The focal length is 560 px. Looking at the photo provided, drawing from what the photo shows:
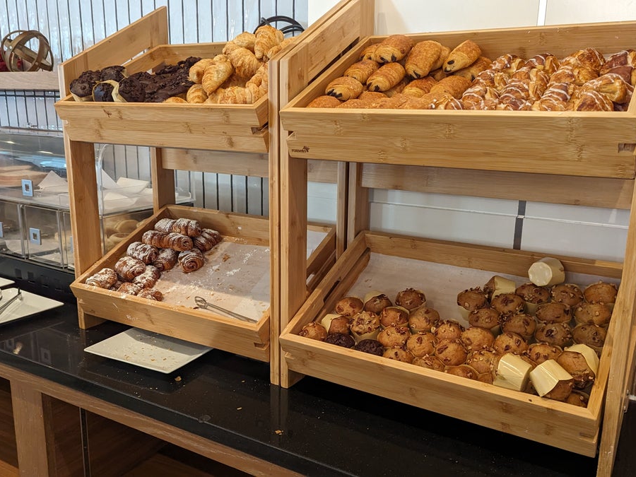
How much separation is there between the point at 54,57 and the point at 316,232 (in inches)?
69.1

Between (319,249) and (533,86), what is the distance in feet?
2.55

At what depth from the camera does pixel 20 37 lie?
8.15 feet

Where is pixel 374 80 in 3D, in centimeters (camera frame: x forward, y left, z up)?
(136, -14, 38)

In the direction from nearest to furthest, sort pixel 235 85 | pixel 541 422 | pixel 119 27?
pixel 541 422 → pixel 235 85 → pixel 119 27

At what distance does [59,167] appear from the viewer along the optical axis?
2.22 meters

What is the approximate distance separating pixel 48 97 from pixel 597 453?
2.72 m

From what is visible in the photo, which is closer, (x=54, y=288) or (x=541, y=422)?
(x=541, y=422)

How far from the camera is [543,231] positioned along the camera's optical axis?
5.06 feet

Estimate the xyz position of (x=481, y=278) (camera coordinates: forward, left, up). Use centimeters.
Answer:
(153, -45, -11)

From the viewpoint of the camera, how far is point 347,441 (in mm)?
1242

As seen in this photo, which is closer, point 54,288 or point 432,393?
point 432,393

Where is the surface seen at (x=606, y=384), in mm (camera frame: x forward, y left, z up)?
(1071, -554, -281)

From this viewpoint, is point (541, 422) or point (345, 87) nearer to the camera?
point (541, 422)

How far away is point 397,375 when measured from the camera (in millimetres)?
1205

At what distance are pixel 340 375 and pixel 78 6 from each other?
219 cm

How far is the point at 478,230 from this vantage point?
1.63 m

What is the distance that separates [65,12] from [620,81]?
2480 millimetres

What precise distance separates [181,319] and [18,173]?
124 cm

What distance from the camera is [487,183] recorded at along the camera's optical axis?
1511 mm

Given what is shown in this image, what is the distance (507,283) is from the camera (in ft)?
4.68

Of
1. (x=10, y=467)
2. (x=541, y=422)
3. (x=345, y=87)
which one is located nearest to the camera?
(x=541, y=422)

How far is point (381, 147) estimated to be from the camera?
114 cm
